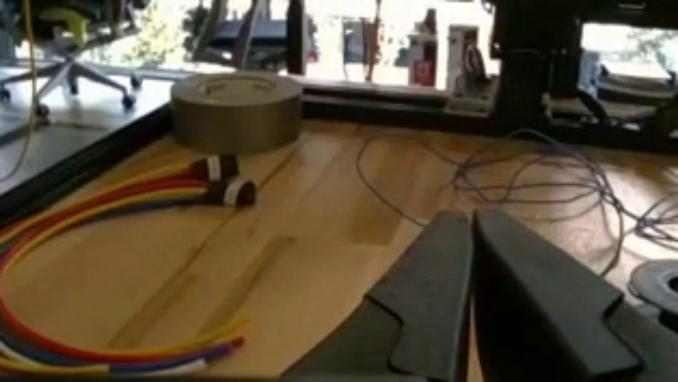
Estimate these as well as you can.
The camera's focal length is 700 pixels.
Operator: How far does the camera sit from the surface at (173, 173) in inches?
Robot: 24.5 inches.
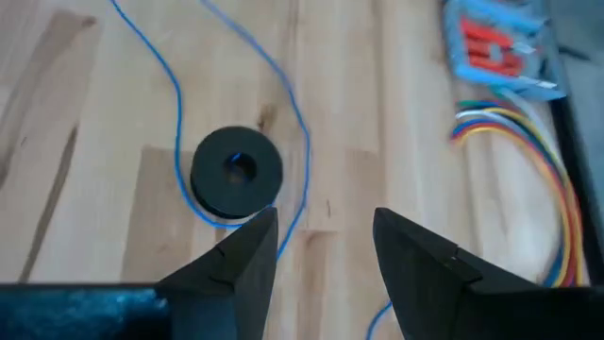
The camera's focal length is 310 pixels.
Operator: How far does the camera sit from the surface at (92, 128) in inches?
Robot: 8.9 inches.
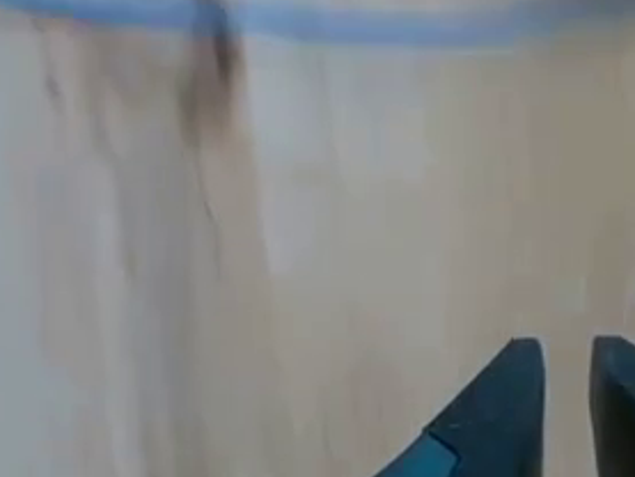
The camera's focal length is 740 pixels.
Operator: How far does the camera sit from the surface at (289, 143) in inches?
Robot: 7.3 inches.
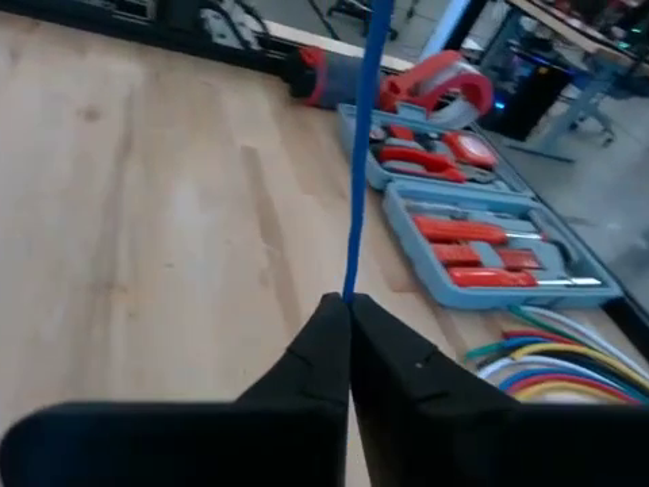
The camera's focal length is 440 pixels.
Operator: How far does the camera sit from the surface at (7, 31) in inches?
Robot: 14.4 inches.
